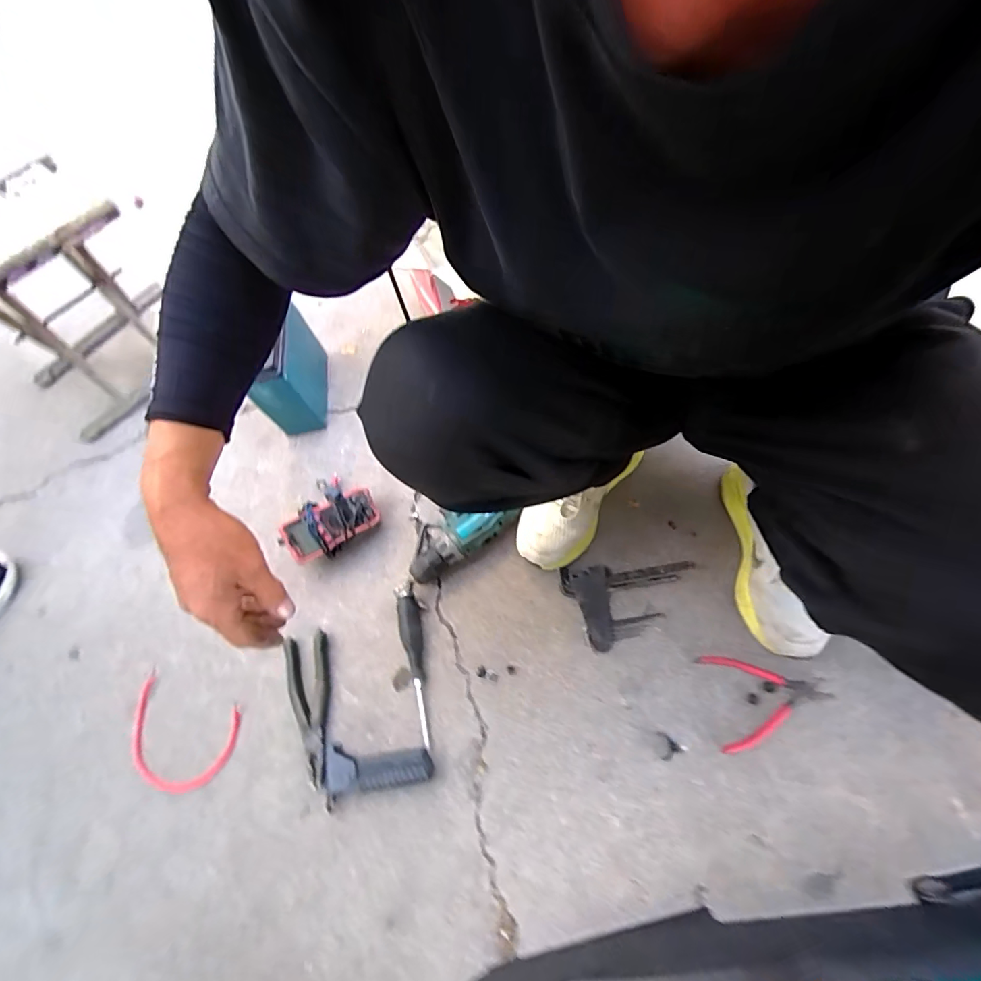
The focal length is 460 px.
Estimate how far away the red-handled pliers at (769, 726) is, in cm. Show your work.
Opposite edges: (695, 660), (830, 696)
Actual size across the view ≈ 17.1 cm
Size in pixels = sqrt((830 - 695)^2 + (696 - 660)^2) = 140 px
Distance = focal length * actual size / size in pixels = 460 * 17.1 / 140 = 56.2 cm
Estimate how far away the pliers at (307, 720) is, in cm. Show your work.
Opposite edges: (296, 641), (314, 787)
Actual size across the view ≈ 19.7 cm
Size in pixels = sqrt((314 - 296)^2 + (787 - 641)^2) = 147 px
Distance = focal length * actual size / size in pixels = 460 * 19.7 / 147 = 61.6 cm
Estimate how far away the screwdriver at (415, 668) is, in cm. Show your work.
Opposite edges: (407, 582), (427, 752)
Actual size across the view ≈ 23.2 cm
Size in pixels = sqrt((427 - 407)^2 + (752 - 582)^2) = 171 px
Distance = focal length * actual size / size in pixels = 460 * 23.2 / 171 = 62.4 cm
